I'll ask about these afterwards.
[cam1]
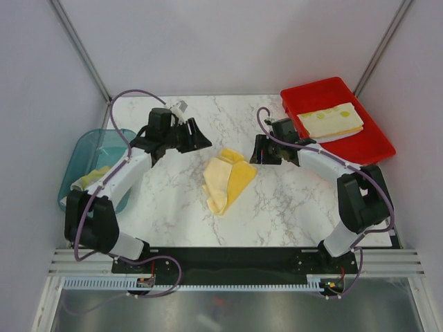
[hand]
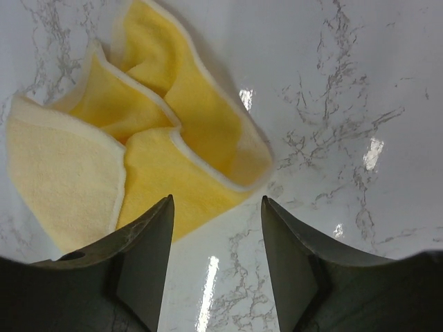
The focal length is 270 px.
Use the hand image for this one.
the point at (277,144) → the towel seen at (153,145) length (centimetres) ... 9.0
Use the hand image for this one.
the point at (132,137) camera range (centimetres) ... 20.5
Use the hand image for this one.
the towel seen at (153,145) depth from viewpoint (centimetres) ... 19.1
